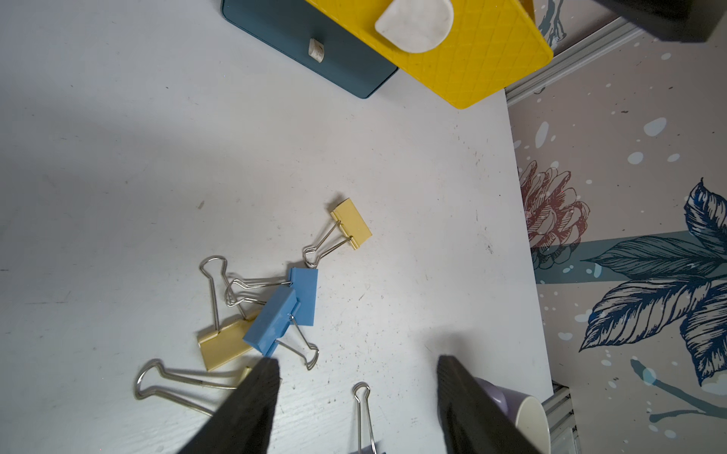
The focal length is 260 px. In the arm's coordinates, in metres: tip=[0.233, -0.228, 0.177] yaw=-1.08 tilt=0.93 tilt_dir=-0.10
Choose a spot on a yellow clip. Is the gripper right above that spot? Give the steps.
Yellow clip: at (223, 347)
Going straight down, the gripper lands at: (252, 327)
Error right in the image ≈ -0.018 m
Error up in the image ≈ -0.014 m
Image right, in the arm's axes = (cos(yaw), sin(yaw)) = (cos(-1.08), sin(-1.08)) = (0.471, -0.882)
Image up, in the arm's axes = (-sin(yaw), cos(yaw)) = (0.882, 0.471)
Move = error right × image right + error up × image up = -0.018 × (0.471, -0.882) + (-0.014) × (0.882, 0.471) = (-0.021, 0.009) m
Goal = tip + move = (0.233, -0.228) + (-0.021, 0.009) = (0.212, -0.219) m
Length of the move = √((-0.021)² + 0.009²) = 0.023 m
Lined up (within 0.02 m)? 0.023 ≥ 0.02, so no
